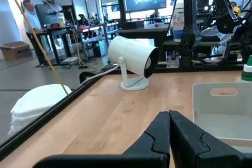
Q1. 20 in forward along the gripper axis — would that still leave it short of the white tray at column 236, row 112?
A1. No

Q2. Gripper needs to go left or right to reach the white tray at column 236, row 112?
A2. Right

